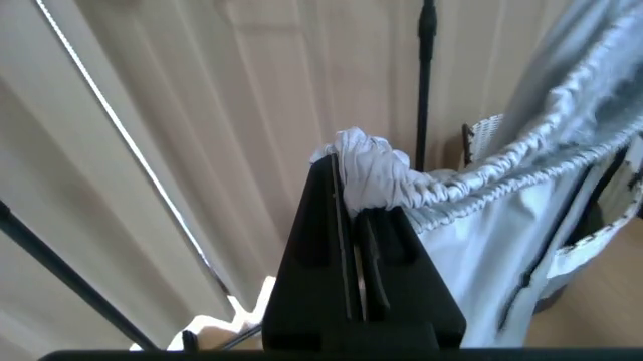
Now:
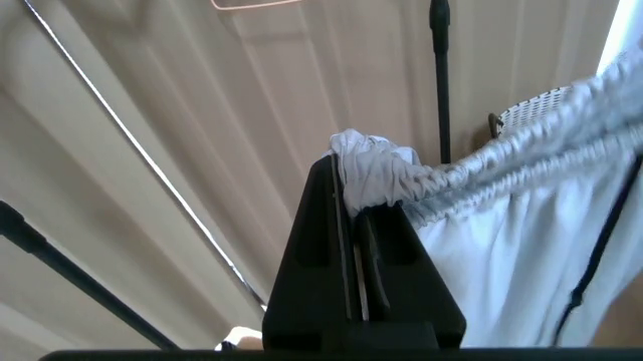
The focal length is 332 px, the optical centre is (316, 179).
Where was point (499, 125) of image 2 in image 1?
[471, 136]
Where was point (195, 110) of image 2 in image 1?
[179, 92]
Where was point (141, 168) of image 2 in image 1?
[117, 146]
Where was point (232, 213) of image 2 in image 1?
[207, 199]
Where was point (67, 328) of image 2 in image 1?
[18, 307]
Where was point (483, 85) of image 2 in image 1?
[459, 97]
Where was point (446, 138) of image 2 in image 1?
[422, 145]
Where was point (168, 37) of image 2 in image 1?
[158, 14]
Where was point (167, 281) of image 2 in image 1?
[132, 264]
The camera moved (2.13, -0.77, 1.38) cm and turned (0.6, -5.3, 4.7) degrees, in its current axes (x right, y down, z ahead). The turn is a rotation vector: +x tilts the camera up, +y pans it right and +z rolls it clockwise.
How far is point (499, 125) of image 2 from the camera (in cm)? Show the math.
Same point in image 1: (471, 136)
Lens distortion: small
With the camera's turn undone = (471, 136) rotated by (-0.6, 5.3, -4.7) degrees = (506, 123)
Parallax in x = 506 − 499 = 7 px, too small to triangulate
Depth by eye ≈ 86.4 cm
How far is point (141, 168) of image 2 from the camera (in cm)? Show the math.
Same point in image 1: (117, 146)
Lens distortion: small
With the camera's turn undone = (117, 146) rotated by (-0.6, 5.3, -4.7) degrees = (155, 165)
Parallax in x = 155 − 141 = 14 px
Pixels from centre = 155 − 316 = -161 px
Depth = (focal length × move right − pixels from centre × move ahead) ÷ parallax = (332 × 2.13 − (-161) × 1.38) ÷ 14 = (707.16 − (-222.18)) ÷ 14 = 929.34 ÷ 14 = 66.4 cm
